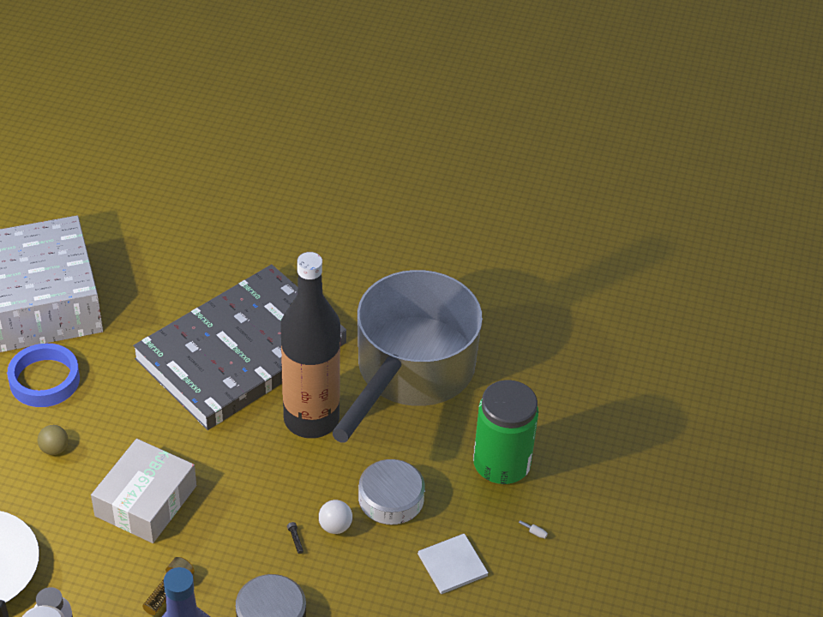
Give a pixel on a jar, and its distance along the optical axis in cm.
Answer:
(506, 432), 205.9 cm

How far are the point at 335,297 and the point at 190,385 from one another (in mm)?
274

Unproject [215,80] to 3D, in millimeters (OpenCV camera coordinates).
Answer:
(-323, -377, 2687)

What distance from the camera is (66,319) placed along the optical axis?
2.259 metres

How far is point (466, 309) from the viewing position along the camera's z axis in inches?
89.54

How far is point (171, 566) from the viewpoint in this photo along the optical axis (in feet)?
6.567

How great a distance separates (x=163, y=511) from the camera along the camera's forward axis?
2.051m

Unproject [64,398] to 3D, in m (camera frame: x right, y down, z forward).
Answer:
(-0.471, 0.123, 2.211)

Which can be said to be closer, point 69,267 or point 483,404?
point 483,404

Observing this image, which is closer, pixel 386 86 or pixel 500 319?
pixel 500 319

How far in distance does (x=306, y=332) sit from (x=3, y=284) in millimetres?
482

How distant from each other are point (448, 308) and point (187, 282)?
0.387m

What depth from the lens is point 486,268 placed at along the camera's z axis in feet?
7.920

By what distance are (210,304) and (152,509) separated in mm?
373

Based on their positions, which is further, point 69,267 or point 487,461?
point 69,267

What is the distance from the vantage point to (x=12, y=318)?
222.7 centimetres

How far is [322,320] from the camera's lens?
204.0cm

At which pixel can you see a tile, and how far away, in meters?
(453, 563), 2.048 meters

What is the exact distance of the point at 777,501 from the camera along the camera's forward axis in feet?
7.026
